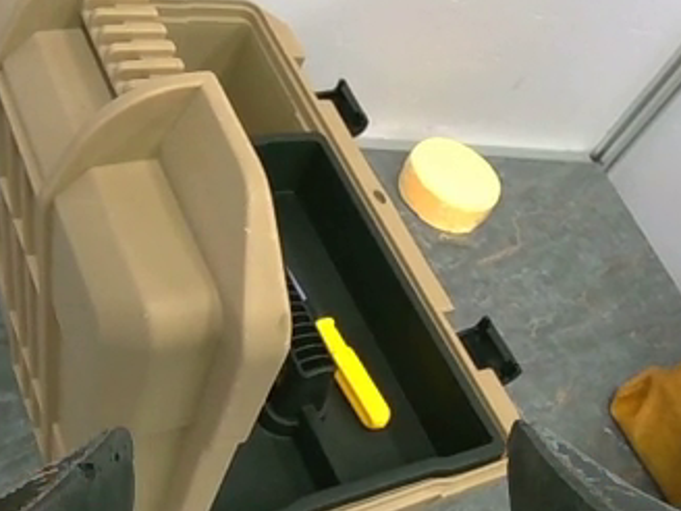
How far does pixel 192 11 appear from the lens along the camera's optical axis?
68.4cm

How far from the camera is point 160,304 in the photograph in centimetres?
20.1

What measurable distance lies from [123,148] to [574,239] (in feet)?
2.730

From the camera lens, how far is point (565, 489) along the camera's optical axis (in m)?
0.110

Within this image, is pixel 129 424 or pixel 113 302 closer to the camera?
pixel 113 302

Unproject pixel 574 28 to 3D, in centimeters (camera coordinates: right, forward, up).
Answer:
(26.3, 94.9, 25.5)

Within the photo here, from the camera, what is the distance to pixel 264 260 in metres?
0.200

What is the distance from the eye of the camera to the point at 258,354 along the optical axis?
0.203 m

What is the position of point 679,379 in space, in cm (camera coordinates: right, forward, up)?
(33.6, 79.9, -12.3)

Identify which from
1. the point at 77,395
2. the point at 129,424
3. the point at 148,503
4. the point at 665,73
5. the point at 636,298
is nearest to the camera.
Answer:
the point at 129,424

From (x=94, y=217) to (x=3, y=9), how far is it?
81 mm

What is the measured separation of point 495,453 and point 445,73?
55.5 centimetres

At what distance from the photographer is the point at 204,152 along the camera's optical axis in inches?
8.31

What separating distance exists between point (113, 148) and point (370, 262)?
36.9cm

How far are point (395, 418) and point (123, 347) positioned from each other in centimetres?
35.0

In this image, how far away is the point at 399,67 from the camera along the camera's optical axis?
35.56 inches

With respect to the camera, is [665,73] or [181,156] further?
[665,73]

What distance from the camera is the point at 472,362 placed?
581 millimetres

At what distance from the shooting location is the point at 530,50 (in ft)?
3.127

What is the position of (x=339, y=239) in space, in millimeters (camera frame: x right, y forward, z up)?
(-1, 602, 10)

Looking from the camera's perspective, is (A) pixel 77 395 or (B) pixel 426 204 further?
(B) pixel 426 204

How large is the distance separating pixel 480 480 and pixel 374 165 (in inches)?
19.95

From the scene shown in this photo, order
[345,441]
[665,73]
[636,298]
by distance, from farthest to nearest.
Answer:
[665,73] > [636,298] > [345,441]
